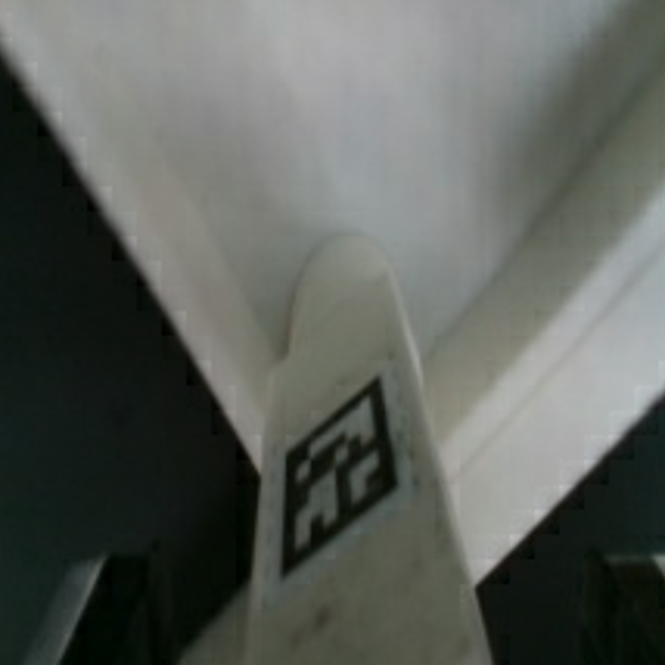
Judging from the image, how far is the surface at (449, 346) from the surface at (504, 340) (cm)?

2.0 cm.

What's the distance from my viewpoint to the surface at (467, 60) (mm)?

129 mm.

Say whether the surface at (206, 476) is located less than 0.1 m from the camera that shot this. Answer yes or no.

No.

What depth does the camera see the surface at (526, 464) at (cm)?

12.6 cm.

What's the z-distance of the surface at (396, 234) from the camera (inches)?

5.5 in.

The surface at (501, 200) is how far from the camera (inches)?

5.4 in.

